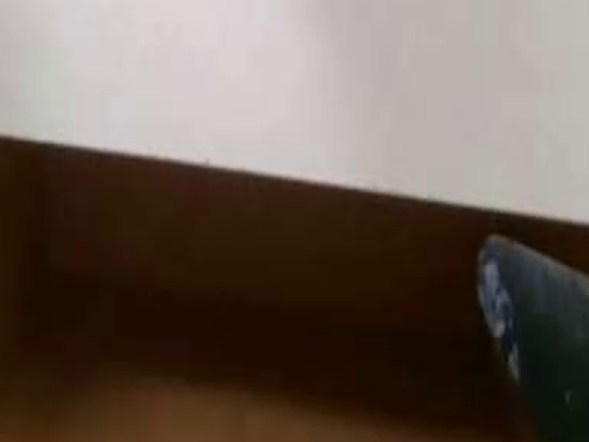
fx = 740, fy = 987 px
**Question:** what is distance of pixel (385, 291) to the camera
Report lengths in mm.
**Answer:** about 616 mm

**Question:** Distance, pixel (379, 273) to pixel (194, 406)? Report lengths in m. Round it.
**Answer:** about 0.18 m

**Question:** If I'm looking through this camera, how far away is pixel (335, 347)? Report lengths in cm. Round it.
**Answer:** about 59 cm

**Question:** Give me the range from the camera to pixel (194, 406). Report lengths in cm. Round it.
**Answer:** about 52 cm

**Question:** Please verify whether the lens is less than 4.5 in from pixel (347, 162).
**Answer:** no

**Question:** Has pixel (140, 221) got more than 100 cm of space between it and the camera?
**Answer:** no

